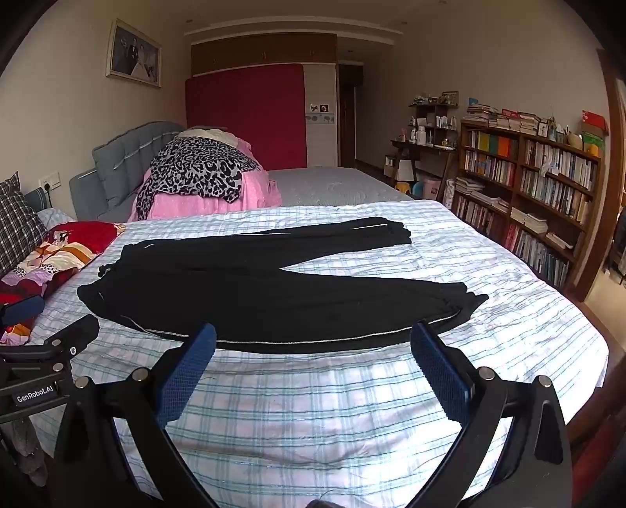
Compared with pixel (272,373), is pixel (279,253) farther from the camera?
yep
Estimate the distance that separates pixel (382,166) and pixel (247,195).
154.3 inches
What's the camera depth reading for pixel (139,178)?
55.4 inches
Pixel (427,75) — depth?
96.8 inches
